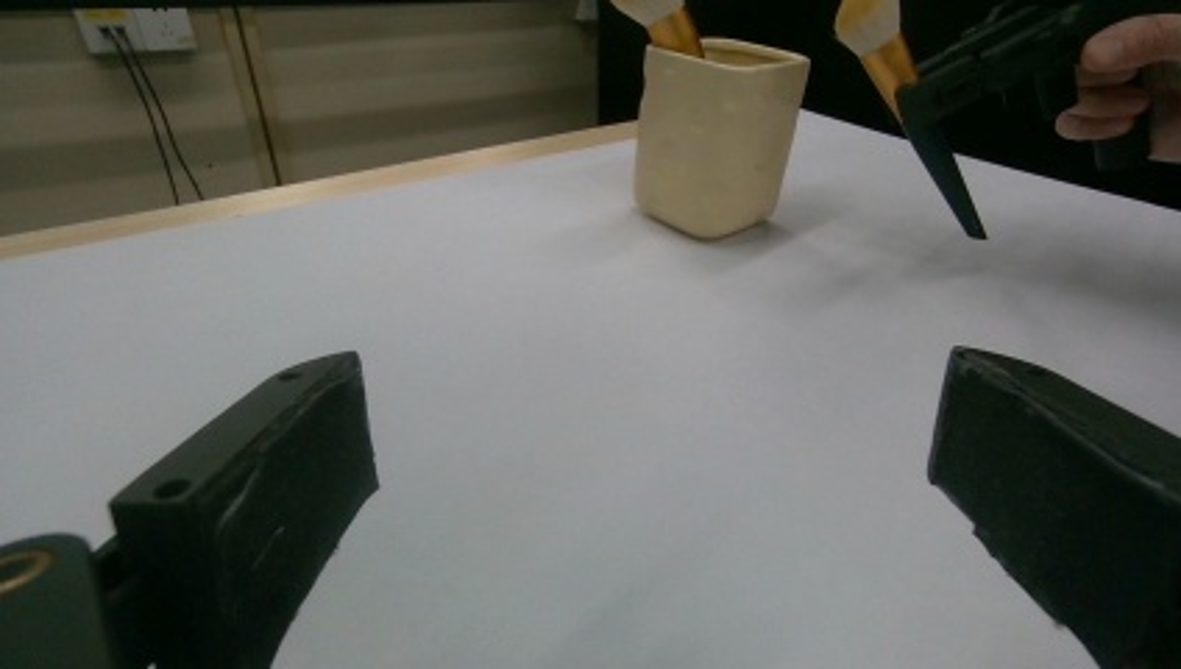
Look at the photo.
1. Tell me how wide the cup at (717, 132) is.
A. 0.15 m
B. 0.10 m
B
